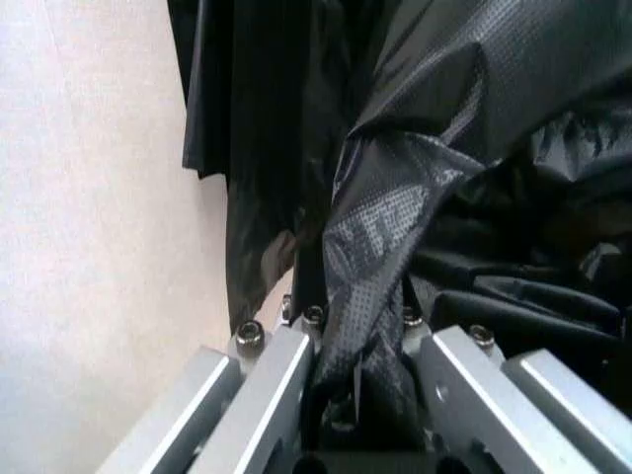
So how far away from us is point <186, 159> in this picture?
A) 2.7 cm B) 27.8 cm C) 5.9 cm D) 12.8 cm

B

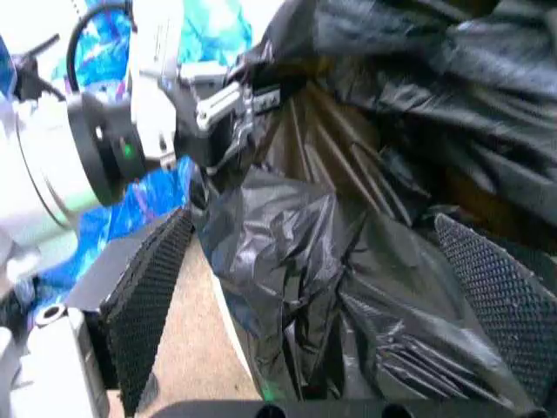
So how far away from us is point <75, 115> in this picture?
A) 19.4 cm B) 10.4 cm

A

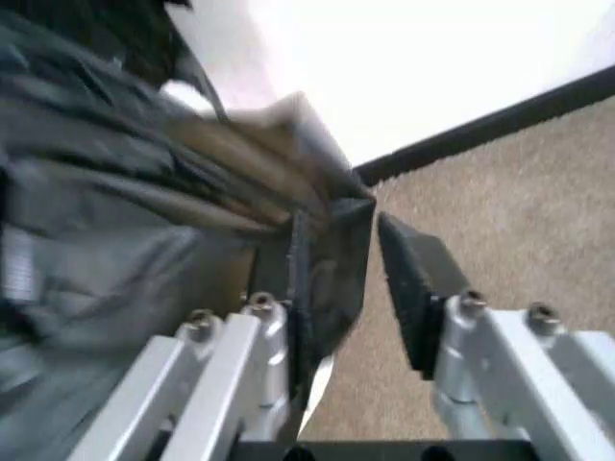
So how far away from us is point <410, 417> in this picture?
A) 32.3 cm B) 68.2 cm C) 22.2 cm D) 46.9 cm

D

